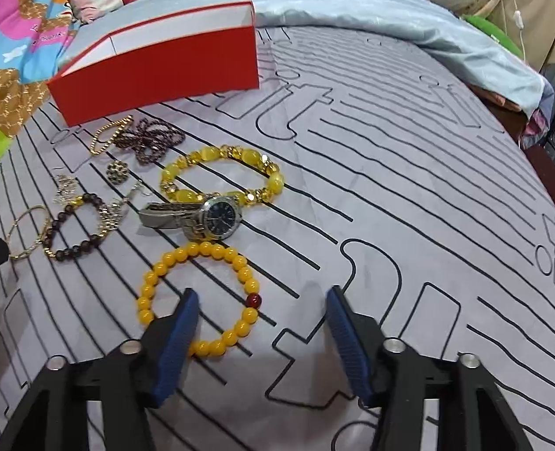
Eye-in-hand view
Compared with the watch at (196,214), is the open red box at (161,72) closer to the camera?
No
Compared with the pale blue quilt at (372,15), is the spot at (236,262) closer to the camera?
Yes
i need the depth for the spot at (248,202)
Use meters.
Approx. 0.162 m
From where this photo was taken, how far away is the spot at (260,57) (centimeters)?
Approx. 28.9 cm
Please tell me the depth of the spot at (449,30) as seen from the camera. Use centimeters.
Approx. 41.0 cm
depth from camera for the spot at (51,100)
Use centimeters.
Approx. 29.3 cm
